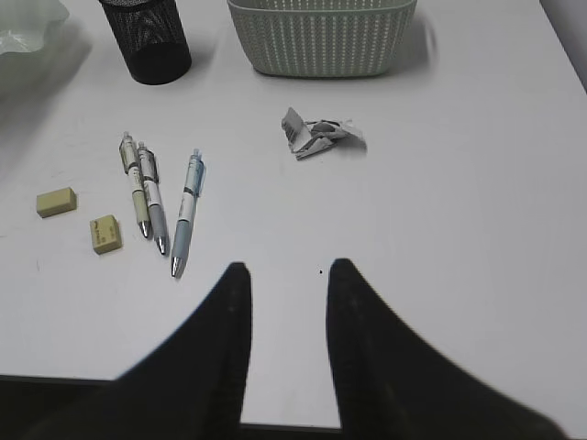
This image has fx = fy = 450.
Input: left/right distance from the fingertips to the waste paper at (318, 135)
Use a full sentence.
Output: The left-right offset of the waste paper at (318, 135) with respect to the end effector is 32mm right.
Input: From the wrist camera view, is the pens at (151, 197) on the gripper's left side?
Output: Yes
Input: to point at the pen holder at (147, 39) how must the gripper move in left right and up down
Use a full sentence.
Output: In the wrist camera view, aligning the jaws with the pen holder at (147, 39) takes a move of 146mm left and 32mm up.
Input: Report fingertip-to-basket at (320, 38) range. Use a full sentence.
Output: From the fingertips, the distance to the basket at (320, 38) comes to 395mm.
Input: gripper pushed 500mm where it points... still short of the waste paper at (318, 135)?
Output: No
Input: What's the camera depth reading for the pens at (151, 197)? Use a full sentence.
Output: Looking through the camera, the pens at (151, 197) are about 411mm away.
Input: how far ahead along the gripper direction is the pen holder at (147, 39)
Use a full sentence.
Output: Along the gripper's pointing direction, the pen holder at (147, 39) lies ahead of the fingertips by 420mm.
